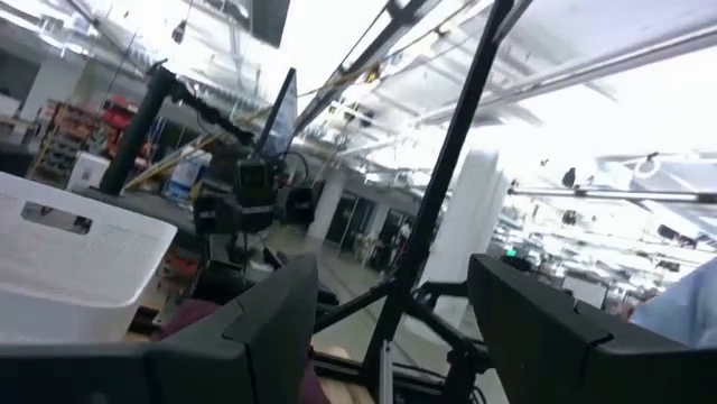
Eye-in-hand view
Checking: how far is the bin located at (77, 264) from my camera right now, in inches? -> Measured from the camera, the bin located at (77, 264) is 20.7 in away.
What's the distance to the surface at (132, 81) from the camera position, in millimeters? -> The surface at (132, 81) has a depth from the camera of 4070 mm.
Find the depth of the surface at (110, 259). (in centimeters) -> From the lens, the surface at (110, 259) is about 53.8 cm away.
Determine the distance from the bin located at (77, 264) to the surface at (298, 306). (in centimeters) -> The estimated distance from the surface at (298, 306) to the bin located at (77, 264) is 60.0 cm.
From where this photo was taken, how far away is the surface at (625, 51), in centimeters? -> The camera sees the surface at (625, 51) at a depth of 279.0 cm.
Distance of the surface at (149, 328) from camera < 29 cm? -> No.
